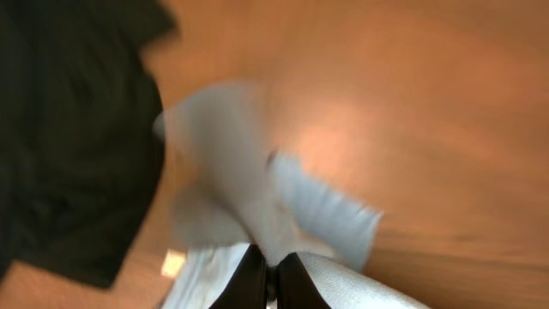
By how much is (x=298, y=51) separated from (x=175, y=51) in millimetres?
137

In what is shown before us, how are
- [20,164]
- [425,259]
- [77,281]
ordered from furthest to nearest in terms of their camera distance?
[425,259] → [77,281] → [20,164]

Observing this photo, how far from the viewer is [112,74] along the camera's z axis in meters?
0.296

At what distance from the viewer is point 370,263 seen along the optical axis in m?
0.334

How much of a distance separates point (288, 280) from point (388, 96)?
0.306m

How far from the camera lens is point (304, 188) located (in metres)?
0.324

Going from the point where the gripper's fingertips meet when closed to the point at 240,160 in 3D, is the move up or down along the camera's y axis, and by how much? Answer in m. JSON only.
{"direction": "up", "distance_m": 0.029}

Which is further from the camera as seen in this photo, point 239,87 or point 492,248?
point 492,248

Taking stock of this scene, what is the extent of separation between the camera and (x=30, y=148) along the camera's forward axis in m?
0.287

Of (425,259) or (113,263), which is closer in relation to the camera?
(113,263)

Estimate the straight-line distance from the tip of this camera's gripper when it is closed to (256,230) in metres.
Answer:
0.228

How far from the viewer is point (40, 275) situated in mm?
308

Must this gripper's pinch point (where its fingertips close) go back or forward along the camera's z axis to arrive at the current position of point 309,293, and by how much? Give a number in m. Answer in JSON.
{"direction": "back", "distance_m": 0.035}

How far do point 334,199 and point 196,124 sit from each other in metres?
0.179

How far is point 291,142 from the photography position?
0.321m

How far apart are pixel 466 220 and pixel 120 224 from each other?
408mm

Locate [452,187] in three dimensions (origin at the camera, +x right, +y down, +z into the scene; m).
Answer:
(0.215, 0.039, 0.337)

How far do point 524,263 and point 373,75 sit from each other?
0.304 m

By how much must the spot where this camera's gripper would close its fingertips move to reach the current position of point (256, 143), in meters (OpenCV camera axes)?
(-0.021, -0.047, 0.222)

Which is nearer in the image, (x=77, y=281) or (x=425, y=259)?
(x=77, y=281)

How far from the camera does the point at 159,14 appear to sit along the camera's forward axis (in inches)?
11.78

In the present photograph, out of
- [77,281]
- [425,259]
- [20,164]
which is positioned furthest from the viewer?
[425,259]

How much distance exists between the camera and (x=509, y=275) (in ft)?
1.138

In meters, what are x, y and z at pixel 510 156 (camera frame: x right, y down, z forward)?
(0.290, 0.001, 0.340)

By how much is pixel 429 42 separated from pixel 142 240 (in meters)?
0.404

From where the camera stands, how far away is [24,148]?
28.6 centimetres

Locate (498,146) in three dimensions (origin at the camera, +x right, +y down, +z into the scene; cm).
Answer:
(27.4, -1.2, 33.9)
